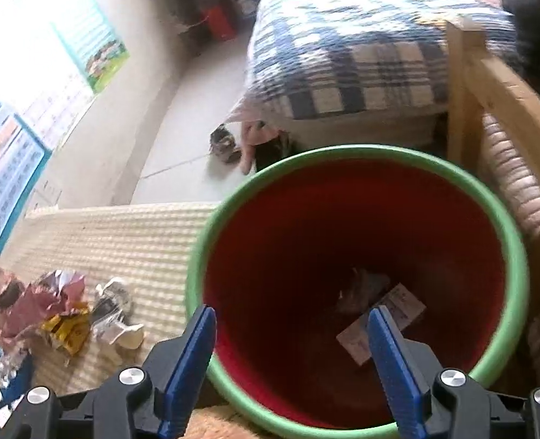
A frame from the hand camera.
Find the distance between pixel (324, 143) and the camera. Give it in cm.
43.0 centimetres
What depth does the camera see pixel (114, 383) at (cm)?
7.1 centimetres
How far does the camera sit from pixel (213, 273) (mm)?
269 millimetres
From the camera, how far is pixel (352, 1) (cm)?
51.5 centimetres
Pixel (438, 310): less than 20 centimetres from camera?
No
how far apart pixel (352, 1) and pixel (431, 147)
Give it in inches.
12.7 inches
